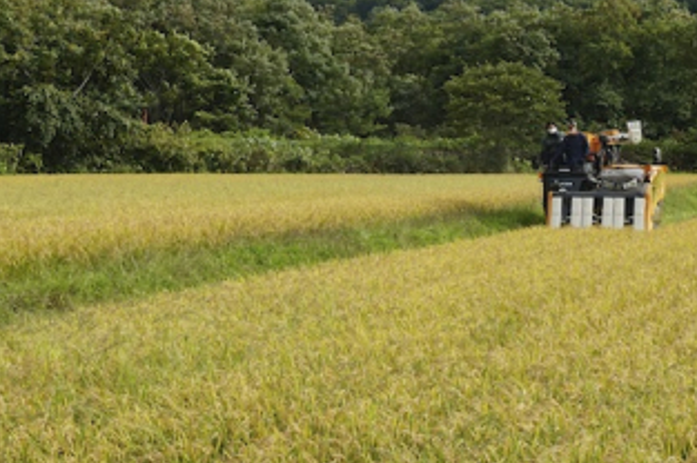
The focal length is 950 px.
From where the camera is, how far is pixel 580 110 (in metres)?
72.0

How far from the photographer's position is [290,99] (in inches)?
2612

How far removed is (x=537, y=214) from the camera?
23.0 meters

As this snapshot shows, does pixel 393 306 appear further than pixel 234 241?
No

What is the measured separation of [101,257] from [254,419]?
362 inches

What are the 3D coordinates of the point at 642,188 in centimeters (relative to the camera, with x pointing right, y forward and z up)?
(617, 1928, 90)

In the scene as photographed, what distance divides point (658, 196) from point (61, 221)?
13.2 m

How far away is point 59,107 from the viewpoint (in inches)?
1768

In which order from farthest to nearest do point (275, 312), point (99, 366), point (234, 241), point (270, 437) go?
point (234, 241) > point (275, 312) > point (99, 366) > point (270, 437)

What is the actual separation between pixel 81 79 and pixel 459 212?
30.7 meters

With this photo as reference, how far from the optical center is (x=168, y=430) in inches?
220

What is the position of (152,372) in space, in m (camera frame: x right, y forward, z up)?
(-1.33, 7.01, -0.96)

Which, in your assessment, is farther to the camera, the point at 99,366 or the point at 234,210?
the point at 234,210

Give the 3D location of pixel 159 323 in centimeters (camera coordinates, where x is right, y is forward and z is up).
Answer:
(-168, 915, -81)

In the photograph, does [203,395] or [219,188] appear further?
[219,188]

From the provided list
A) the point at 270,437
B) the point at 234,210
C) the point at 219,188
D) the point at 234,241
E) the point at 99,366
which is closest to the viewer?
the point at 270,437

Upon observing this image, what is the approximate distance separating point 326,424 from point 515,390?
126 cm

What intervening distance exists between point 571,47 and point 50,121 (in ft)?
149

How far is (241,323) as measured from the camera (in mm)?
8811

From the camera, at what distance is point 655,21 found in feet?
235

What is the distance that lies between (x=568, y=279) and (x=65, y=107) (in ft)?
123

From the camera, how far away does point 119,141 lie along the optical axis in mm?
45595

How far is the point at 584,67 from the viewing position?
236 ft
